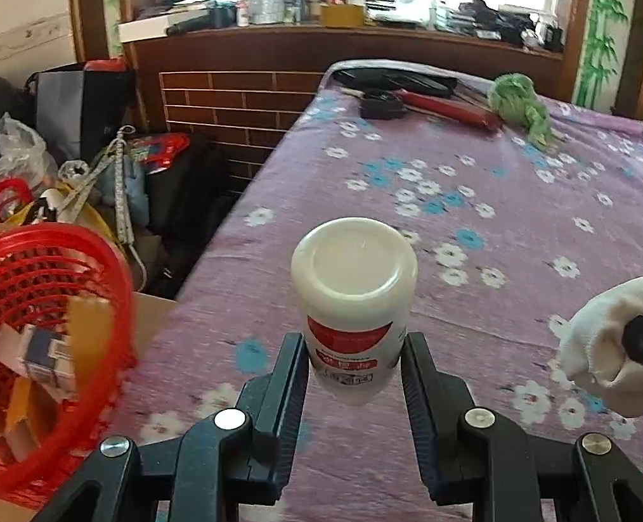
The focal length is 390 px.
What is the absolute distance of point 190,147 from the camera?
0.946 metres

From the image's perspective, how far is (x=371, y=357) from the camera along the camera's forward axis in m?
0.098

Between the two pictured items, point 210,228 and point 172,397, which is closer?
point 172,397

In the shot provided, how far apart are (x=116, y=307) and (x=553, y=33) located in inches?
39.44

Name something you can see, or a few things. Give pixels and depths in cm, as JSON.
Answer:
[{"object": "white bottle", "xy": [354, 303], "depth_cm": 8.3}, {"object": "green cloth", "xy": [522, 107], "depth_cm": 47.3}, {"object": "purple floral tablecloth", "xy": [579, 215], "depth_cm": 31.6}]

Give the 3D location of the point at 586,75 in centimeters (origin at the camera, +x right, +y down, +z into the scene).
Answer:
(74.1, -52.5, 82.2)

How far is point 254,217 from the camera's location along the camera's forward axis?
12.05 inches

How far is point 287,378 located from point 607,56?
3.963ft

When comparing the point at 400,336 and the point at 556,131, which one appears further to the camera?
the point at 556,131

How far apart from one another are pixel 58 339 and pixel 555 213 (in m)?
0.444

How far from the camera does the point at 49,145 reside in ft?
2.798

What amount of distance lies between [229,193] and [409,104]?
71.5cm

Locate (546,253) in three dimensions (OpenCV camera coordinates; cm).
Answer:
(17.9, -0.4, 27.4)

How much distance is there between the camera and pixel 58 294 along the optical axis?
10.63 inches

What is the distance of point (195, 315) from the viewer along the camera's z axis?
8.95 inches

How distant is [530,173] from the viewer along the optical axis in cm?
37.9

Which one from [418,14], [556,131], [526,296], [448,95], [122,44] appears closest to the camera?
[526,296]

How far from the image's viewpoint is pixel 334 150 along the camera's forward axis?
0.404 meters
